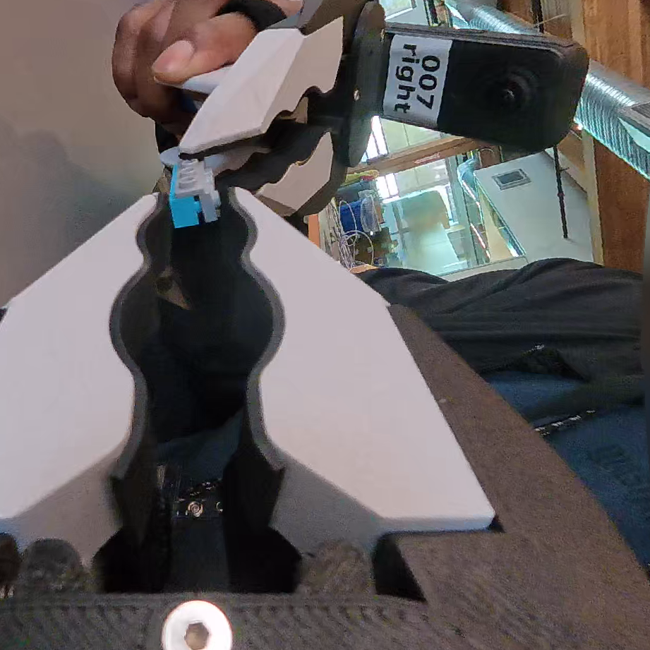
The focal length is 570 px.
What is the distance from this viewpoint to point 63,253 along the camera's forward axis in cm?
25.9

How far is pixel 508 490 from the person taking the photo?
0.077 m

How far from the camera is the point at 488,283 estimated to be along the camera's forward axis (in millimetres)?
459

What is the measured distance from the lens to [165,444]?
0.383m

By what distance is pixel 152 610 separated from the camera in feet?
0.176

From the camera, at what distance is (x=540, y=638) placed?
0.210 feet

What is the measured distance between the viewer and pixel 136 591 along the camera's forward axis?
0.292 metres

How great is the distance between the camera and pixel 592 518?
7.6 cm

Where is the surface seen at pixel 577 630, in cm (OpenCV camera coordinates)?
(2.2, 2.8, 6.5)

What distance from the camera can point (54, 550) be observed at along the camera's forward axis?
58 millimetres
